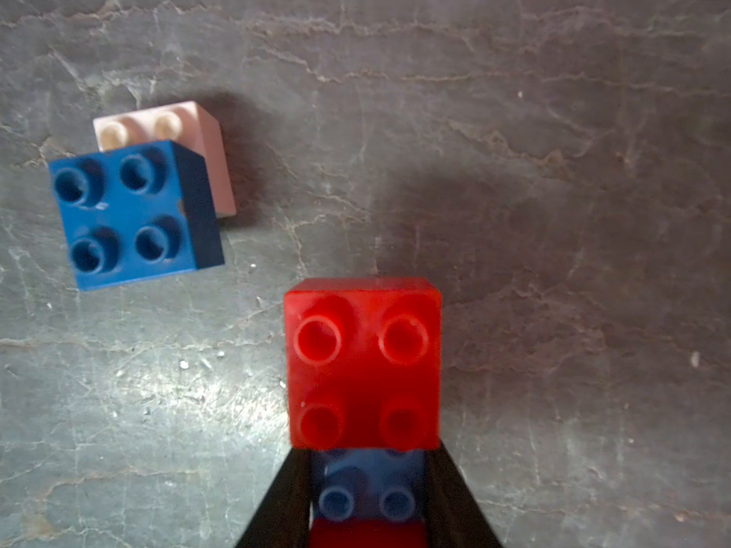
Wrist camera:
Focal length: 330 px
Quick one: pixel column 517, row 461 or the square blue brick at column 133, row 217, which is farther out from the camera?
Pixel column 517, row 461.
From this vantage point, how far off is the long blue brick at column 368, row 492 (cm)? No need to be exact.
8 centimetres.
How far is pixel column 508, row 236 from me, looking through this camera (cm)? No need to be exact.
13 centimetres.
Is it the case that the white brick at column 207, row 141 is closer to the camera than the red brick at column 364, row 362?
Nope.
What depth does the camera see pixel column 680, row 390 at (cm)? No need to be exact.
14 centimetres.
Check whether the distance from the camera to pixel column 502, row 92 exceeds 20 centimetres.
Nope.
